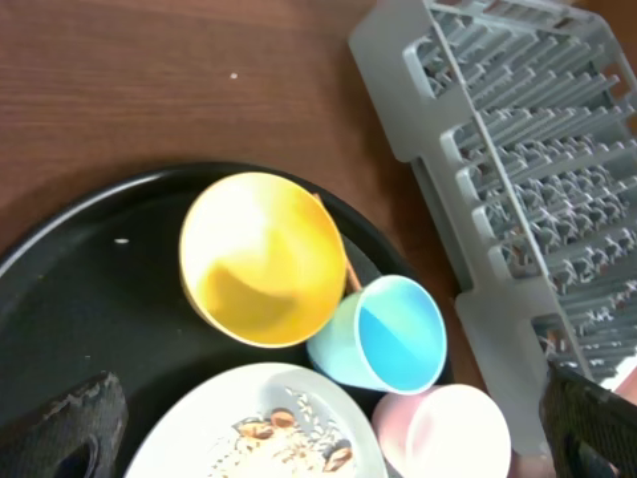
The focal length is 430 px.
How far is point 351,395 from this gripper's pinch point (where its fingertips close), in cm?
26.1

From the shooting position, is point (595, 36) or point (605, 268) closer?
point (605, 268)

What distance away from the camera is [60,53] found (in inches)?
12.47

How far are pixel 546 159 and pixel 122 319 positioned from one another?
582 mm

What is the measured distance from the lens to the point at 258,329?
0.303 m

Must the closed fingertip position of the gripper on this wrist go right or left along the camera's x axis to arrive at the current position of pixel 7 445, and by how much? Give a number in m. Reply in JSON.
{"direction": "left", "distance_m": 0.049}

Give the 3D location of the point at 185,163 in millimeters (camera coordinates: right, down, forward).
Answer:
(-95, -54, 312)

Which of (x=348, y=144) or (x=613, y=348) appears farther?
(x=613, y=348)

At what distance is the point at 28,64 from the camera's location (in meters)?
0.303

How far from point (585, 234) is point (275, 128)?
0.500m

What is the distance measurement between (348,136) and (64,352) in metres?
0.308

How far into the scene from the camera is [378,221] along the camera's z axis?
0.422 meters

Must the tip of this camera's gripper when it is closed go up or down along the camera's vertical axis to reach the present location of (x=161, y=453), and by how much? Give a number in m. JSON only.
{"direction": "down", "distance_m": 0.095}

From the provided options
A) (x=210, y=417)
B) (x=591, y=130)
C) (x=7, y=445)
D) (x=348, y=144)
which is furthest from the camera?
(x=591, y=130)

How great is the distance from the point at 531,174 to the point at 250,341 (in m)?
0.491

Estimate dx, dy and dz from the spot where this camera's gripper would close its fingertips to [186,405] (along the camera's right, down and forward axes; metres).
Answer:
(-0.086, 0.071, 0.177)

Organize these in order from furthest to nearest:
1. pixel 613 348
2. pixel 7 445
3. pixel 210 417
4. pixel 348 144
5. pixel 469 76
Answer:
1. pixel 469 76
2. pixel 613 348
3. pixel 348 144
4. pixel 210 417
5. pixel 7 445

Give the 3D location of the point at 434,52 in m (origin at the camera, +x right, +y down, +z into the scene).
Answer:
(0.113, -0.180, 0.412)

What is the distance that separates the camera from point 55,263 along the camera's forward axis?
0.269 m

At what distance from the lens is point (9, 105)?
289 mm

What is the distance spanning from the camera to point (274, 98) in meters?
0.404

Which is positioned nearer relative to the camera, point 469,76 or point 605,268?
point 469,76

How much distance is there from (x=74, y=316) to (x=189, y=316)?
0.225 feet

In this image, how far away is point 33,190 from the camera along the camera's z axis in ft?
0.920

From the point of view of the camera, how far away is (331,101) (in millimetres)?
442

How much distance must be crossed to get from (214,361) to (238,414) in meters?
0.039

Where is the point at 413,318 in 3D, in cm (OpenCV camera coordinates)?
(7.0, 5.8, 31.4)
